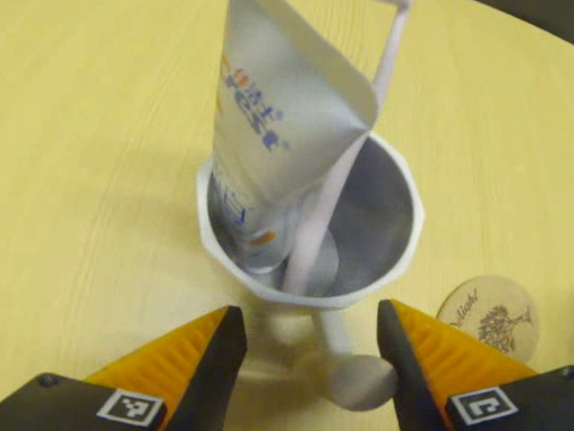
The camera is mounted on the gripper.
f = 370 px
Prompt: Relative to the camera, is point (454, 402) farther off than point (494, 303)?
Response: No

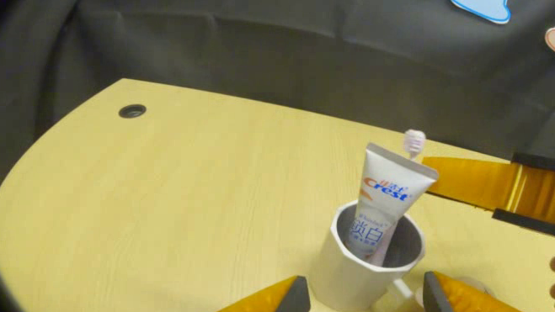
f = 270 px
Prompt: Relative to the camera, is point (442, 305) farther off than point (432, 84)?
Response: No

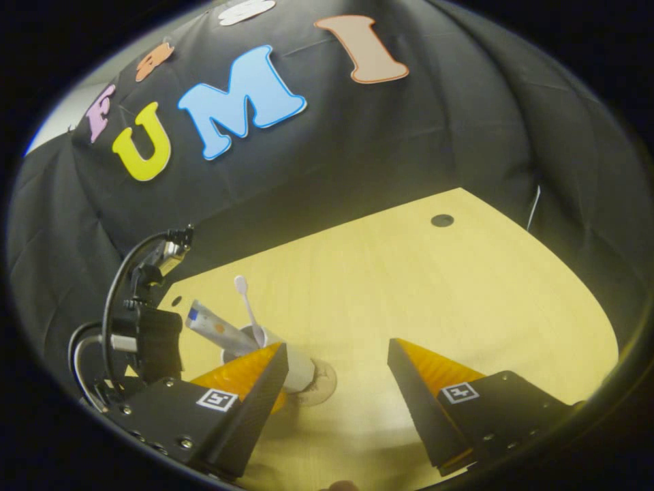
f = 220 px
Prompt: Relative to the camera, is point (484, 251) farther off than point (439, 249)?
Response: No

